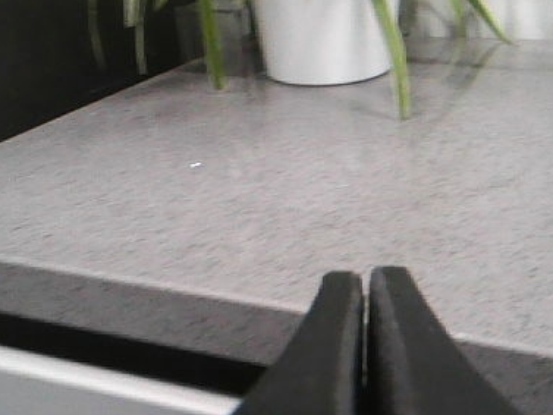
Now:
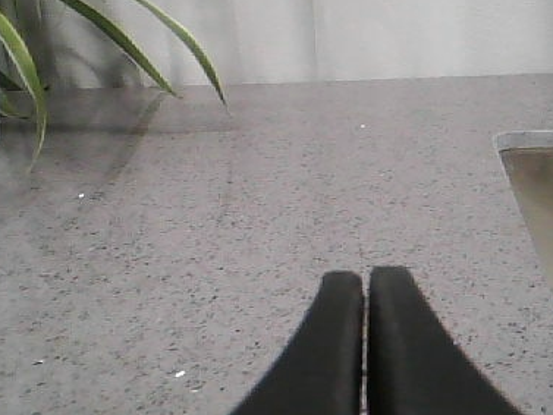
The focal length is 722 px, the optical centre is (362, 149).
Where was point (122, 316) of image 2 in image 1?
[541, 169]
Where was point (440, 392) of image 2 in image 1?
on the gripper
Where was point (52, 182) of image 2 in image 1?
[444, 94]
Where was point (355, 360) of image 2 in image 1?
on the gripper
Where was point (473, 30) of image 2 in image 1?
out of view
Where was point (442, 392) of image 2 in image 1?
on the gripper
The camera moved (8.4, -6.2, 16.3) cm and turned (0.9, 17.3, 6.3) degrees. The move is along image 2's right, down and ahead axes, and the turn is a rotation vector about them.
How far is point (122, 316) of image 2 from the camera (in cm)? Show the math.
Same point in image 1: (541, 169)
Lens distortion: small
Corrected for the turn = (541, 169) rotated by (-0.9, -17.3, -6.3) degrees = (322, 172)
Disparity in x = 322 − 122 = 200 px
Pixels from centre = 322 − 362 = -40 px
Depth = (focal length × move right − pixels from centre × move ahead) / disparity = (722 × 8.4 − (-40) × 16.3) / 200 = (6064.8 − (-652)) / 200 = 6716.8 / 200 = 33.6 cm
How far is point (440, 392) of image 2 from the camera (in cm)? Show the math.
Same point in image 1: it moves with the camera, so can't triangulate
Depth ≈ 8.1 cm
